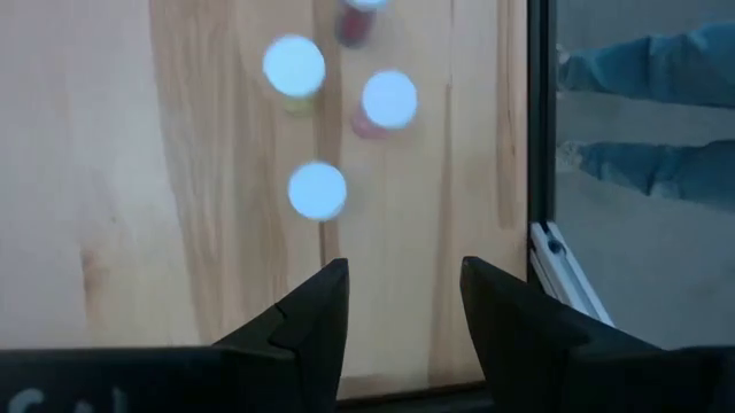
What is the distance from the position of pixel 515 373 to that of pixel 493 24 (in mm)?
232

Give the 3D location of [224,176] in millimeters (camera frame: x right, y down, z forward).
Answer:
(-85, -20, 216)

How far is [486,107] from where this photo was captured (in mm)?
244

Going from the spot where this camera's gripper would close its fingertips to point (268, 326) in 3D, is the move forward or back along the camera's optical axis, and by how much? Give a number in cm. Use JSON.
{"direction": "back", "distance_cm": 4.4}

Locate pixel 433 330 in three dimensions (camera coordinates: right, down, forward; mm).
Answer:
(42, 81, 249)

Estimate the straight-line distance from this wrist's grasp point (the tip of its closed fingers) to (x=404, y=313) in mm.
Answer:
144

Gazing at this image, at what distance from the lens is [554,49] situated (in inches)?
9.78

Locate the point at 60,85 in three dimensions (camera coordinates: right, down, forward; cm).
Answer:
(-16.6, -6.7, 19.6)

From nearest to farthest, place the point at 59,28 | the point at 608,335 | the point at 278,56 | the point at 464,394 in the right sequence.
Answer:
1. the point at 608,335
2. the point at 278,56
3. the point at 59,28
4. the point at 464,394

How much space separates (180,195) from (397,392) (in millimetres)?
186

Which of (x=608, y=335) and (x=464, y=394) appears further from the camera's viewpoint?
(x=464, y=394)

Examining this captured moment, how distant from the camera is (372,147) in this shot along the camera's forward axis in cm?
23.1

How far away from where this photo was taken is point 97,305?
0.685ft

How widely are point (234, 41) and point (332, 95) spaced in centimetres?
6.2

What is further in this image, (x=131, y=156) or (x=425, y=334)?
(x=425, y=334)

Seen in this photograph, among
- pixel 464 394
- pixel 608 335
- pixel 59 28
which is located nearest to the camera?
pixel 608 335

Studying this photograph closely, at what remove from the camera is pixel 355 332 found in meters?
0.238

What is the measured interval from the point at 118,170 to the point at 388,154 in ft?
0.507

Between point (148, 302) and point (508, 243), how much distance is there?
22.9cm

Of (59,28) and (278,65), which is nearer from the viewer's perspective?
(278,65)

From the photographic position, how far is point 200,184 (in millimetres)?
214

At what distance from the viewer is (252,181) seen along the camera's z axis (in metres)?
0.219

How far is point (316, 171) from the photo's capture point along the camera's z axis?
16.6 centimetres

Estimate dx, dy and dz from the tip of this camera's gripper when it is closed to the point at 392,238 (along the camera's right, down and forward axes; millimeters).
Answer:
(3, -1, 129)

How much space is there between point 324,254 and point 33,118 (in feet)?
0.564

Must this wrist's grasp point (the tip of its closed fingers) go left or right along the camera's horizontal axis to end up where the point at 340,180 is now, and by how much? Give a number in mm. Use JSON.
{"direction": "left", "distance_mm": 24}

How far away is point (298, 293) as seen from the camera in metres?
0.080
